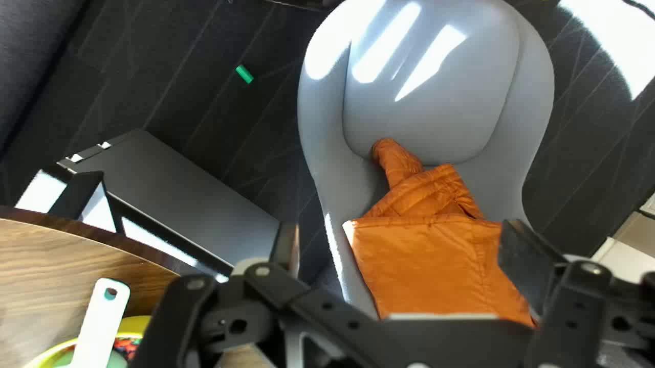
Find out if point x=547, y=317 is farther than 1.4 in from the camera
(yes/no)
yes
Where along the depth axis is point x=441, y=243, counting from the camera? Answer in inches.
30.9 in
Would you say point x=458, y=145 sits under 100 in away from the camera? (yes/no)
yes
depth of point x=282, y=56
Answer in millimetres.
1297 mm
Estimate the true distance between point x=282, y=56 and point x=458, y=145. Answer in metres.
0.665 m
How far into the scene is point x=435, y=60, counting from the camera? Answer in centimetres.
96.2 cm
